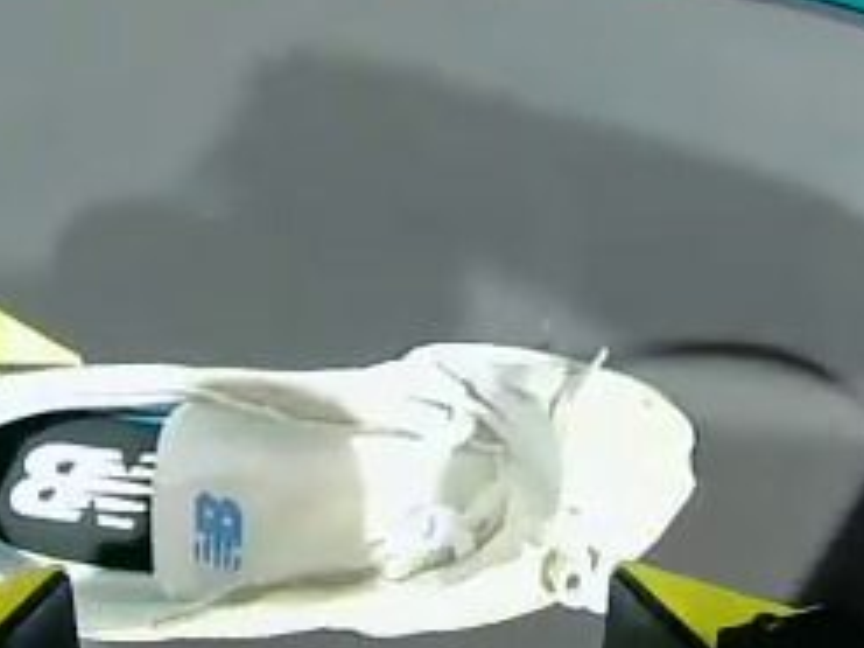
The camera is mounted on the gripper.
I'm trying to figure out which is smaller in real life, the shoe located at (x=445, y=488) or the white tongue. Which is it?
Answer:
The white tongue
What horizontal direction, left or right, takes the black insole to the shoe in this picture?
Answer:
Right
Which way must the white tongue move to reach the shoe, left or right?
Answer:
Right
